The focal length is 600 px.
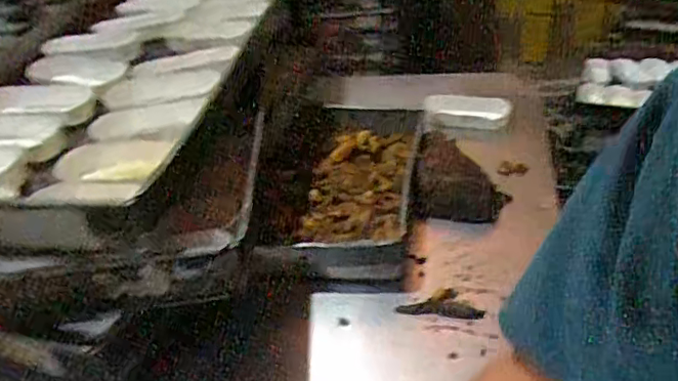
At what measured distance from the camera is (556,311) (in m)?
0.356

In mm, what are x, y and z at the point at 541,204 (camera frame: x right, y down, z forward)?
(301, 21, 890)

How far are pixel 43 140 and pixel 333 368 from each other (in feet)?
1.527

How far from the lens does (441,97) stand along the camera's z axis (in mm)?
1054

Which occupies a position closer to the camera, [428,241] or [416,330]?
[416,330]

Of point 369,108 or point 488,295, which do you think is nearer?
point 488,295

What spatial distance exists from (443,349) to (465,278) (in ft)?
0.405

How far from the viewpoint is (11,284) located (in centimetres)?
57.3

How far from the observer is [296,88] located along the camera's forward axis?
1.028 meters

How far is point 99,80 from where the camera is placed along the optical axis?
2.841 feet

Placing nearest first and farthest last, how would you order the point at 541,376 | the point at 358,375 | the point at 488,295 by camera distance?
1. the point at 541,376
2. the point at 358,375
3. the point at 488,295

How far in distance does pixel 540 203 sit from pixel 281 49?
1.574ft

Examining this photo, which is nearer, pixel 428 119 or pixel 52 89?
pixel 52 89

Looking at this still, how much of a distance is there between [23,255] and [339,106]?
592 millimetres

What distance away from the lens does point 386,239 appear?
74.5cm

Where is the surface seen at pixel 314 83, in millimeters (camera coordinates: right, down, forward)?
(-41, -182, 1015)

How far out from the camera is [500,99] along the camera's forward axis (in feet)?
3.485

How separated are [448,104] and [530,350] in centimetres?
73.7

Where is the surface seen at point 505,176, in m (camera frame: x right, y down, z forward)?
(0.261, -0.022, 0.936)

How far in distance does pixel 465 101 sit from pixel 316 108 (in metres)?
0.266

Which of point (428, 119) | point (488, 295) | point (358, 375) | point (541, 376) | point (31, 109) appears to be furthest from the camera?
point (428, 119)

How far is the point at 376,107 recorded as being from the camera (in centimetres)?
103.5

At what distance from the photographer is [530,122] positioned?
101.0 centimetres
